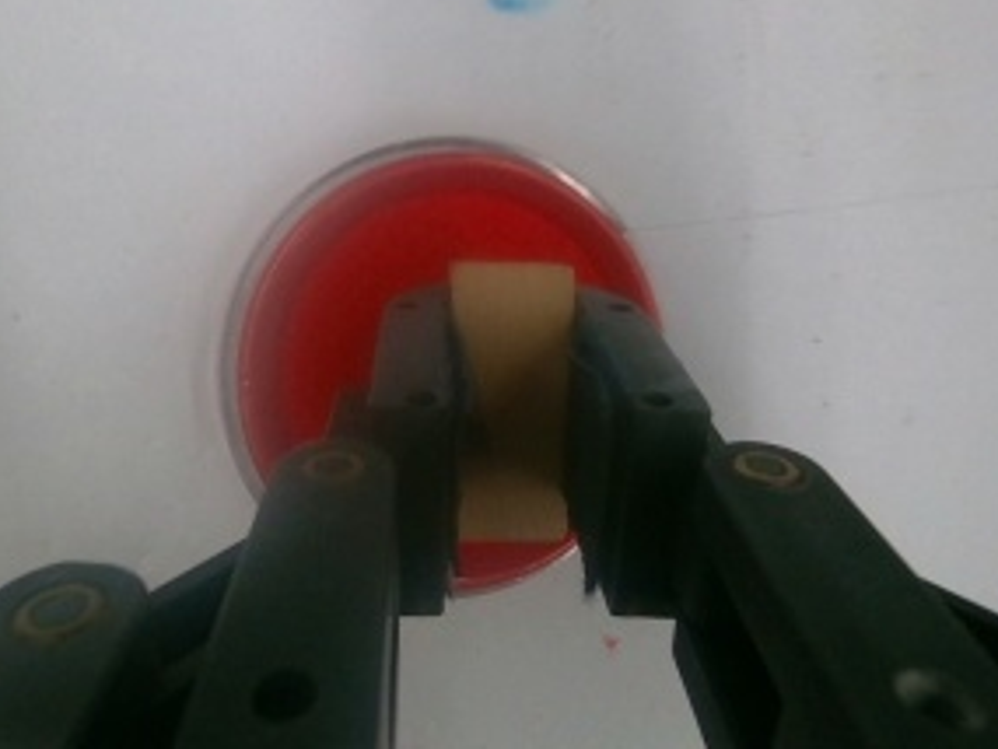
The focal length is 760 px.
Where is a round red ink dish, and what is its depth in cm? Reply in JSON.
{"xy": [435, 201], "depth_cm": 13.1}
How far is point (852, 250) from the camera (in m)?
0.168
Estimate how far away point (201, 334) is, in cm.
13.4
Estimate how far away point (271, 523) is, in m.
0.065
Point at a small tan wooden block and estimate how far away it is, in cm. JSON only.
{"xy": [509, 295], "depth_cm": 9.7}
